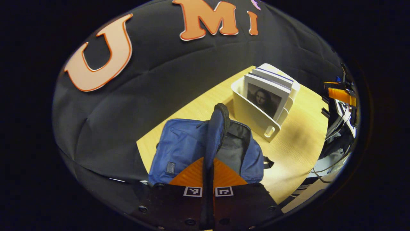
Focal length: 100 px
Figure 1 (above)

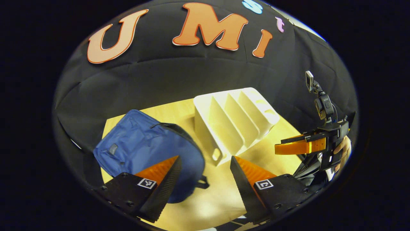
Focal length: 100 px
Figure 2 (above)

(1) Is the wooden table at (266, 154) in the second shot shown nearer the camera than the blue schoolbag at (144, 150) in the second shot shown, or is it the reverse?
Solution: the blue schoolbag
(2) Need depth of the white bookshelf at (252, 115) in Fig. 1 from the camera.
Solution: 353 millimeters
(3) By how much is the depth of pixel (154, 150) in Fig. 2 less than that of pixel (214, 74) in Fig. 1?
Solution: 256 millimeters
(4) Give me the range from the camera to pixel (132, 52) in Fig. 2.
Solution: 259 millimeters
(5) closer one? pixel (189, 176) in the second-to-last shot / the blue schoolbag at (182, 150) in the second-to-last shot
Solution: pixel (189, 176) in the second-to-last shot
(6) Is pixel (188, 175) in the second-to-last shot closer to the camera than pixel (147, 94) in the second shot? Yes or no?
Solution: yes
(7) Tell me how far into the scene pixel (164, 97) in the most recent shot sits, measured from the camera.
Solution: 562 millimeters
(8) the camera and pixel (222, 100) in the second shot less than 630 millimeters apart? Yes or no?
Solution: yes
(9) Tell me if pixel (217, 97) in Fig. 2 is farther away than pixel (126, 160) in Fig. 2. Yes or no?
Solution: yes
